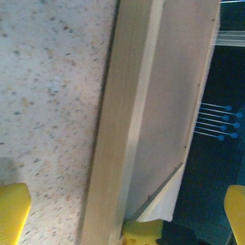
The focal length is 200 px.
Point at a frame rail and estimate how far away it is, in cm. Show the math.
Position in the image: (118, 127)
Opposite edges: (100, 118), (140, 125)
Apparent size = sqrt((140 - 100)^2 + (125 - 118)^2) = 41 px
Real size ≈ 3.0 cm
Depth = focal length * real size / apparent size = 200 * 3.0 / 41 = 14.6 cm
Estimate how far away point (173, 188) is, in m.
0.566
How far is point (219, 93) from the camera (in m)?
0.724
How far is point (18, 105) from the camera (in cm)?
9.1
